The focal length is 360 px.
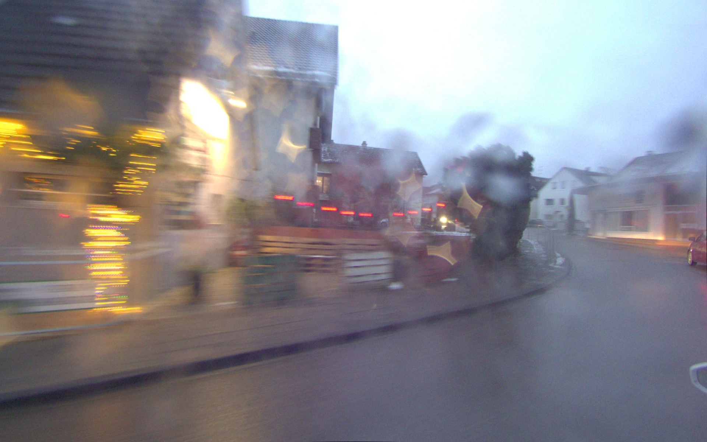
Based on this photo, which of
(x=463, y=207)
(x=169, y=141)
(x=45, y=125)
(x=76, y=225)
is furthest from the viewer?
(x=463, y=207)

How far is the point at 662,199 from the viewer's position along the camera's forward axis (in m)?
26.6

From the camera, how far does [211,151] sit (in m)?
8.52

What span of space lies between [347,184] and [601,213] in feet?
95.7

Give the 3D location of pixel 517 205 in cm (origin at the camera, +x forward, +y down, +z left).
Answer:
(1117, -54, -498)

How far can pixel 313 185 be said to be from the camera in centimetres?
1804

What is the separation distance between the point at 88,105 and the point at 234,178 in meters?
5.39

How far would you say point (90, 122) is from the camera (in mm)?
4857

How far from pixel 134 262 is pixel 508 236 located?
11.2m

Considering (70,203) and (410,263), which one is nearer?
(70,203)

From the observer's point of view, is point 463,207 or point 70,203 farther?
point 463,207

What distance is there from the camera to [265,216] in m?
10.5

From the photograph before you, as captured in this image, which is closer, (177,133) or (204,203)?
(177,133)

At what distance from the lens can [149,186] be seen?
6137 millimetres

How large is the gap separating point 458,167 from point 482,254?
276cm

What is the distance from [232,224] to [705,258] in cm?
1498

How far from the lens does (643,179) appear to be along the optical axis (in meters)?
28.4

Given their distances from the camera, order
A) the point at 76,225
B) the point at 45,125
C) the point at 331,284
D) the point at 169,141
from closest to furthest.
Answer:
the point at 45,125, the point at 169,141, the point at 76,225, the point at 331,284

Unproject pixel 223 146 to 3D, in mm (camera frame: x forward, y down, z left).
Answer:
(9328, -1898, 3419)

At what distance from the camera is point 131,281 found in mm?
5481

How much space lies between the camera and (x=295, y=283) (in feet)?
22.8

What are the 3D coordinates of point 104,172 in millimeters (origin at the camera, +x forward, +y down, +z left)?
(5188, -701, 3605)

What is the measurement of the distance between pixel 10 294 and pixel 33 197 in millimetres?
2679
